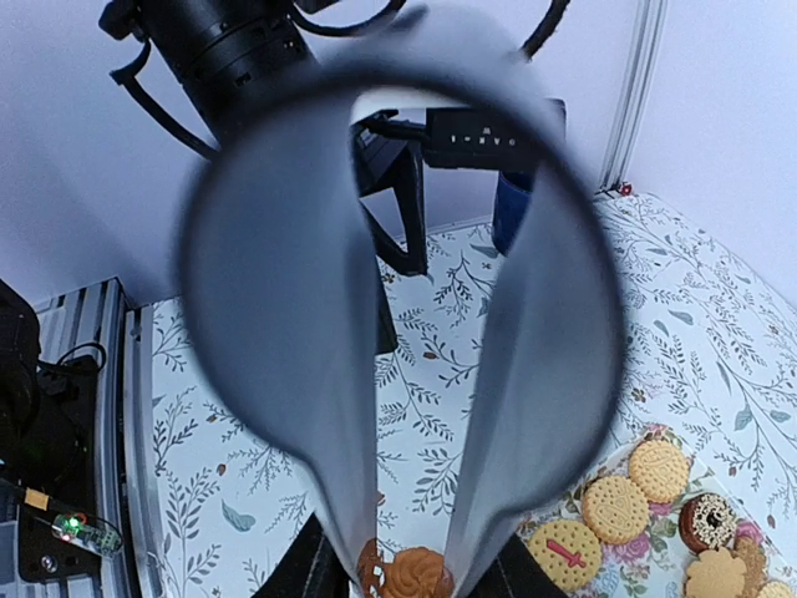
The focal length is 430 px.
Q: Does the flowered tray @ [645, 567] appear on the left or right relative to the tool tip? Tell me briefly.
A: Right, that's it.
Q: Along the approach vector, what's the offset from the TCP to the flowered tray, in mm? Tell me briefly.
A: Estimated 46 mm.
Q: Operator here: in the gripper camera, should I jog up or down to aim at the flowered tray? Answer in a sentence.
A: Camera frame says down.
